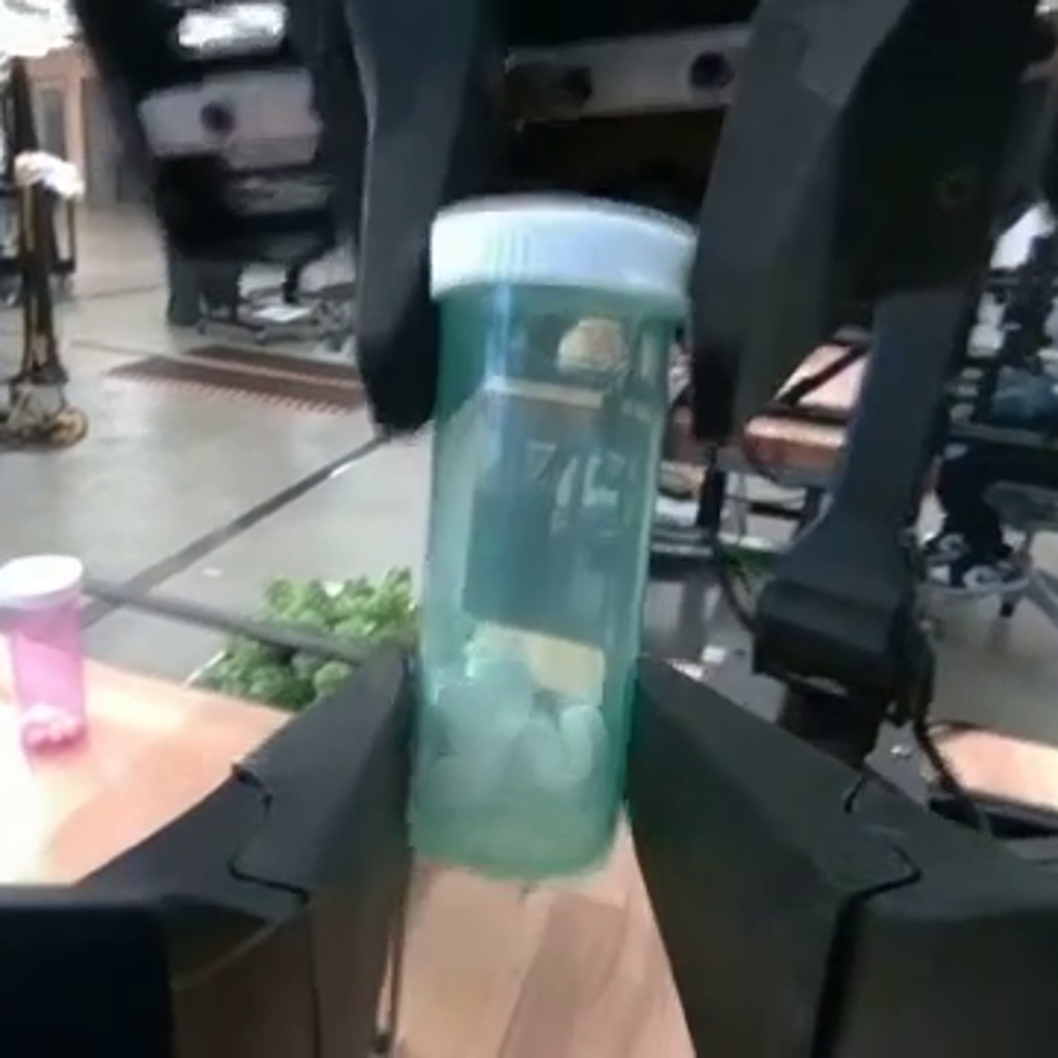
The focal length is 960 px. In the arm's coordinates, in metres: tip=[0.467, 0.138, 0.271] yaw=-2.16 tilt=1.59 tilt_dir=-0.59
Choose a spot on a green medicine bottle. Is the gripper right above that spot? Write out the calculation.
Green medicine bottle: pixel (559, 268)
Going straight down, the gripper lands at: (532, 702)
Offset right in the image ≈ -0.002 m
Offset up in the image ≈ -0.002 m
Image right, in the arm's axes = (cos(yaw), sin(yaw)) = (cos(-2.16), sin(-2.16)) = (-0.556, -0.831)
Image up, in the arm's axes = (-sin(yaw), cos(yaw)) = (0.831, -0.556)
Move = offset right × image right + offset up × image up = -0.002 × (-0.556, -0.831) + (-0.002) × (0.831, -0.556) = (-0.001, 0.003) m
New position = tip + move = (0.467, 0.138) + (-0.001, 0.003) = (0.466, 0.141) m
Length of the move = √((-0.001)² + 0.003²) = 0.003 m
Lined up (within 0.02 m)? 0.003 < 0.02, so yes
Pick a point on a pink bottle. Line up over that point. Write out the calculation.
Pink bottle: pixel (36, 586)
Going straight down, the gripper lands at: (532, 702)
Offset right in the image ≈ -0.139 m
Offset up in the image ≈ 0.190 m
Image right, in the arm's axes = (cos(yaw), sin(yaw)) = (cos(-2.16), sin(-2.16)) = (-0.556, -0.831)
Image up, in the arm's axes = (-sin(yaw), cos(yaw)) = (0.831, -0.556)
Move = offset right × image right + offset up × image up = -0.139 × (-0.556, -0.831) + 0.190 × (0.831, -0.556) = (0.235, 0.010) m
New position = tip + move = (0.467, 0.138) + (0.235, 0.010) = (0.702, 0.148) m
Length of the move = √(0.235² + 0.010²) = 0.235 m
Lined up before the move (within 0.02 m)? 0.235 ≥ 0.02, so no
